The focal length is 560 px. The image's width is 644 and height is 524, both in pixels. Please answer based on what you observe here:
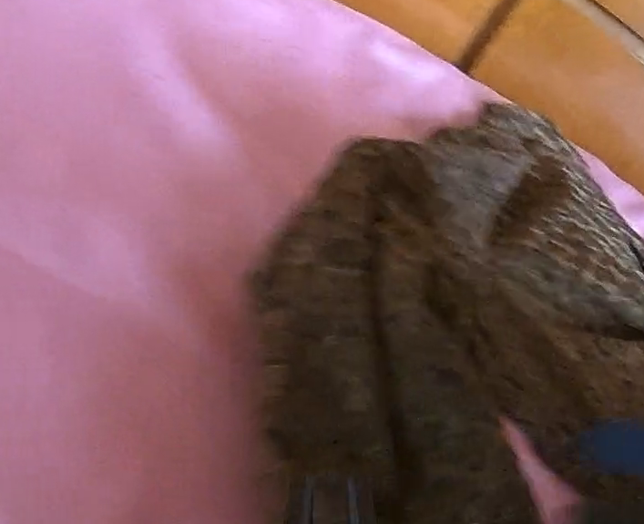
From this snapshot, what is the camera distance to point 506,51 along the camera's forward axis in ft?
1.815

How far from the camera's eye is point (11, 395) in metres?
0.154

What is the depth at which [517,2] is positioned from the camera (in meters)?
0.516

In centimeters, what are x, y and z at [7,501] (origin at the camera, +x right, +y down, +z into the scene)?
(-9.1, 6.4, 13.2)

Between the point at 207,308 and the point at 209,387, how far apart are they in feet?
0.113

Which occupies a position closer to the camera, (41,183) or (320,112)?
(41,183)

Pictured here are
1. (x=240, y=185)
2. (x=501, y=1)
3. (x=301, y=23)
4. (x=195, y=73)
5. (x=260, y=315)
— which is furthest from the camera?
(x=501, y=1)

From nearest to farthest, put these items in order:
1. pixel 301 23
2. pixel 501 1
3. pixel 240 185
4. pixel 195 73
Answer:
pixel 240 185 < pixel 195 73 < pixel 301 23 < pixel 501 1

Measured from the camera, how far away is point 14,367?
0.161m

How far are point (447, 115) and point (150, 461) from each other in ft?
1.174

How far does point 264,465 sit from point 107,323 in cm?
7.4

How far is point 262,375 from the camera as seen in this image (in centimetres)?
19.9

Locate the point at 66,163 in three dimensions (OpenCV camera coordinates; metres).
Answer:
(-0.112, -0.047, 0.231)

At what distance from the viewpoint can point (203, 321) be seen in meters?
0.206

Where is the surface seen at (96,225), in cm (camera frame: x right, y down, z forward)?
(-9.0, -1.7, 21.5)

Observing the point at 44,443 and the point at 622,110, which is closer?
the point at 44,443

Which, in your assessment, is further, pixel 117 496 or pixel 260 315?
pixel 260 315

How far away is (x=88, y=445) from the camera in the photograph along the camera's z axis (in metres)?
0.155

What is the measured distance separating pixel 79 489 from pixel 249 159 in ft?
0.605

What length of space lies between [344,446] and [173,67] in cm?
24.6

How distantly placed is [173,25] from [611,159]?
512mm

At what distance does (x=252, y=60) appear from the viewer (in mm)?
356

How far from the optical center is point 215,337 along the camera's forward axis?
203mm
